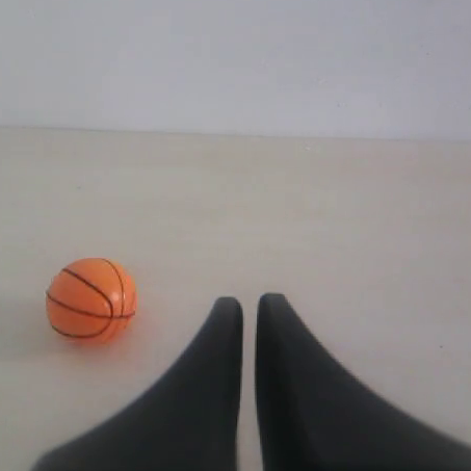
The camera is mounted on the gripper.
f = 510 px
Query: Width of the orange ball at pixel (93, 298) please. Answer in cm.
Result: Approx. 6.0 cm.
